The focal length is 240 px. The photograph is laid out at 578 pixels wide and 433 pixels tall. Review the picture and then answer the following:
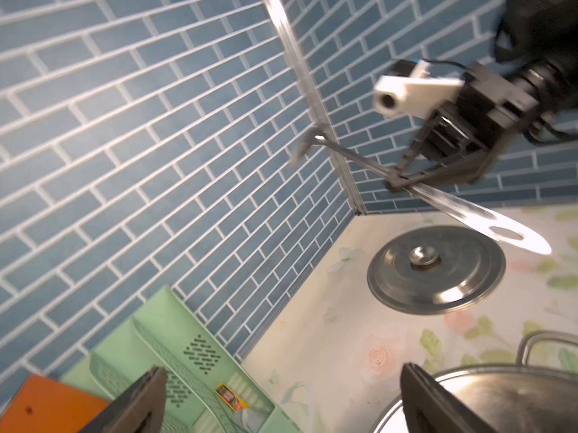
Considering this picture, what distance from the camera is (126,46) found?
0.48 metres

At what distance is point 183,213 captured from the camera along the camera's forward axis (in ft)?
1.73

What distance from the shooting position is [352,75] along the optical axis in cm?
67.9

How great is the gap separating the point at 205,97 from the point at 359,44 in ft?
1.30

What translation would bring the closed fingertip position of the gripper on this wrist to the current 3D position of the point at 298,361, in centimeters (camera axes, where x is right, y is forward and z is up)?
(2.3, 43.4, -24.7)

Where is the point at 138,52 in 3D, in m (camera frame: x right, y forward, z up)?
(-0.296, 0.491, 0.300)

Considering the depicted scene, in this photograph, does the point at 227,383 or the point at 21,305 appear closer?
the point at 21,305

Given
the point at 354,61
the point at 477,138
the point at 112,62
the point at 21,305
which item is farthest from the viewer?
the point at 354,61

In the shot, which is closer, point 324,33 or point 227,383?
point 227,383

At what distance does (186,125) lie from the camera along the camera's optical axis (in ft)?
1.77

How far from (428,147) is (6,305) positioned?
0.62 meters

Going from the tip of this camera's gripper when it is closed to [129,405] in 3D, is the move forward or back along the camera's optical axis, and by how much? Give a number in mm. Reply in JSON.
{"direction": "back", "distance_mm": 26}

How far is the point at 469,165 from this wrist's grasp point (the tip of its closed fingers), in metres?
0.22

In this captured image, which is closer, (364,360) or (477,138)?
(477,138)

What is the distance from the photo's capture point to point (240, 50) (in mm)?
637

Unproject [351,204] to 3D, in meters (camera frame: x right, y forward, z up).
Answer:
(0.222, 0.876, 0.035)

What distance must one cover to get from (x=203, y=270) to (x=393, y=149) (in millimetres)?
606

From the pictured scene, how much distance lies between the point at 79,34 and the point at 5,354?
1.670 ft

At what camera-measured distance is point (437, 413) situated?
0.217 ft

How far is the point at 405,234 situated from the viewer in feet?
2.09

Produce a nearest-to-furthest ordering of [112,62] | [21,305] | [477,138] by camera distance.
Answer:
[477,138]
[21,305]
[112,62]

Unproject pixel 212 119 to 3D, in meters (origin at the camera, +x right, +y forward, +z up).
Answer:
(-0.181, 0.580, 0.210)

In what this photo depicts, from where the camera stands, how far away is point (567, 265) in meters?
0.40

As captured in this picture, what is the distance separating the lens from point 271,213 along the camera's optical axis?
675mm

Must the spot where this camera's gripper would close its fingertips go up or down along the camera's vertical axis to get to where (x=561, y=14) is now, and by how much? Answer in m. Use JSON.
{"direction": "up", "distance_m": 0.207}

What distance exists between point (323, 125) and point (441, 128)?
0.57 m

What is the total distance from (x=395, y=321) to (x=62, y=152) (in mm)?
667
